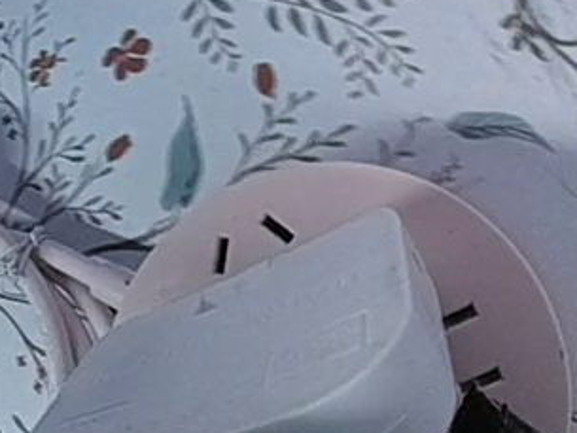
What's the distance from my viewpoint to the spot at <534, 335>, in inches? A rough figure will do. About 5 in
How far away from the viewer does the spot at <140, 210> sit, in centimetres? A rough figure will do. About 18 cm
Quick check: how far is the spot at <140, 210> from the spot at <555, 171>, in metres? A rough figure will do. About 0.11 m
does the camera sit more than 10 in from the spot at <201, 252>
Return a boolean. False
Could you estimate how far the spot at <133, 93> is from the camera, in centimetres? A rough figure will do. About 18 cm
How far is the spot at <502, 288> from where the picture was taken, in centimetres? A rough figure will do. About 12 cm
